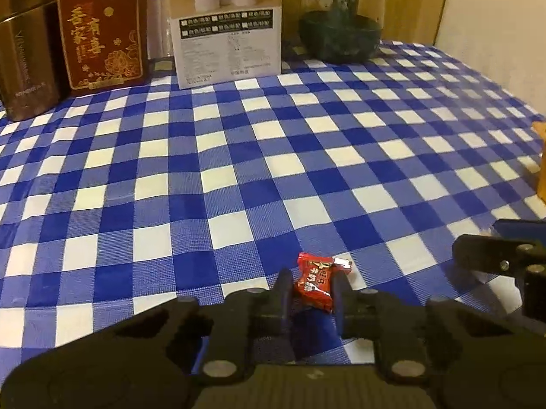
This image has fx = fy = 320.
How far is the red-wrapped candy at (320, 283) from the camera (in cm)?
15.7
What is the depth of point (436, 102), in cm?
38.6
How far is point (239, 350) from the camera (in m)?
0.07
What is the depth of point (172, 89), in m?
0.35
